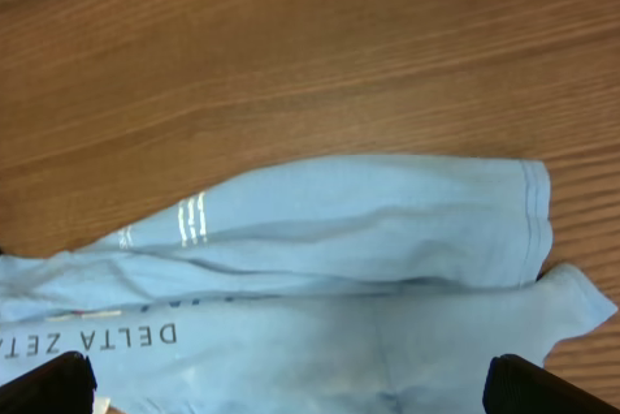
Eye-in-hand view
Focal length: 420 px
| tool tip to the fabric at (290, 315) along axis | 19.5 cm |
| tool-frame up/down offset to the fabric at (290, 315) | 13.1 cm down |
